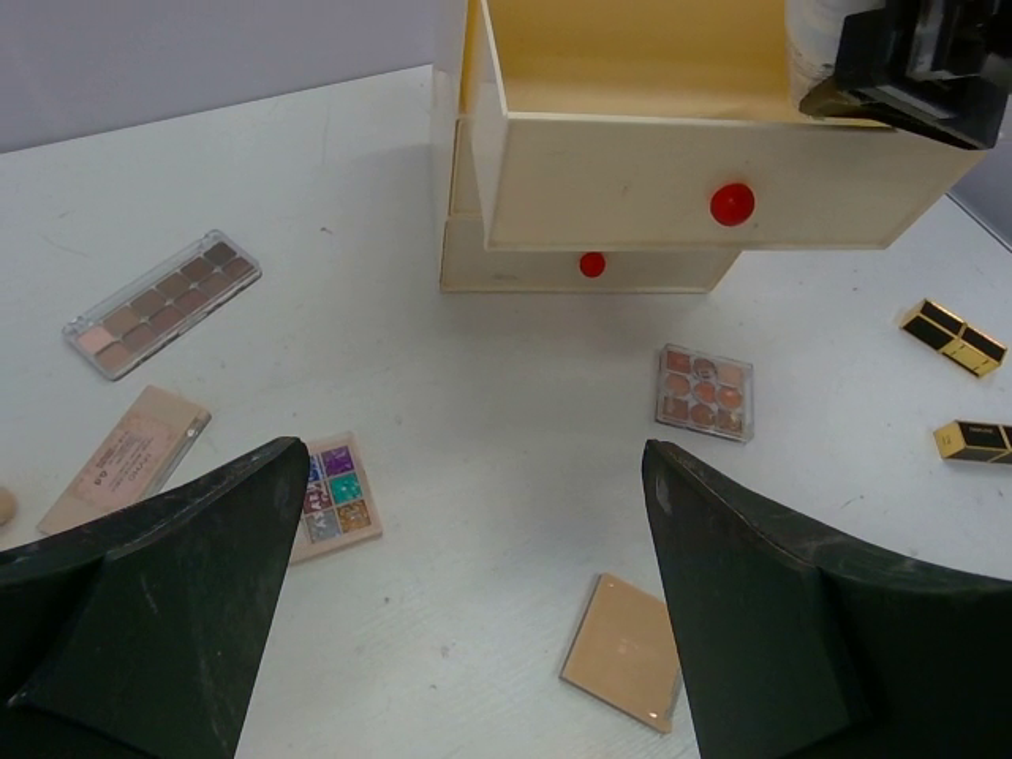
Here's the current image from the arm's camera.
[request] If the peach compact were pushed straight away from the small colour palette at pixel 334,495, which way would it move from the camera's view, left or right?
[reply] right
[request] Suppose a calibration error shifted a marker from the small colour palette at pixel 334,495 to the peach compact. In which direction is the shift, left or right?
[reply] right
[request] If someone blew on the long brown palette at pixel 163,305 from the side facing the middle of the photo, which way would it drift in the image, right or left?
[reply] left
